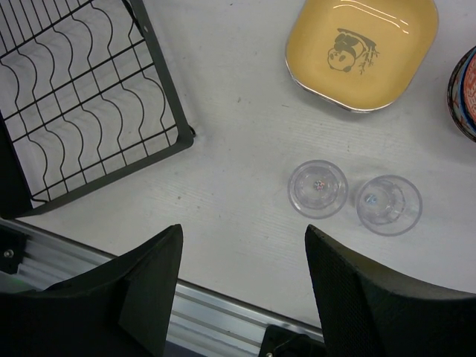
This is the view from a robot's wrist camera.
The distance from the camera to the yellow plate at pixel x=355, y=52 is 34.8 cm.
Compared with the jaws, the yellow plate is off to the right.
